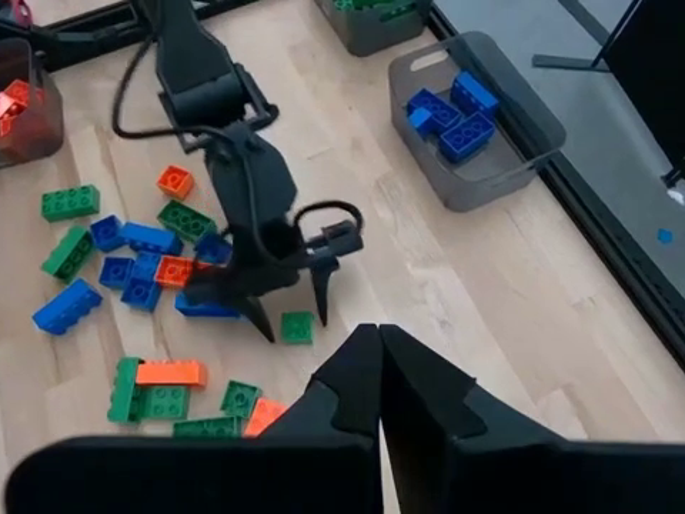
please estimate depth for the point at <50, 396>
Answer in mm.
Around 489 millimeters
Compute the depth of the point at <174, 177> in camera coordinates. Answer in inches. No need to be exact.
Around 23 inches
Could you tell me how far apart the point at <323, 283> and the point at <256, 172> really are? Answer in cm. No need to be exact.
Around 15 centimeters
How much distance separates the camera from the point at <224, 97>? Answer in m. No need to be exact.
Around 0.39 meters
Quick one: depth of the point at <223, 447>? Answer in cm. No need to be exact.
Around 3 centimeters
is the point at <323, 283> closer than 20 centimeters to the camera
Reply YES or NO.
NO
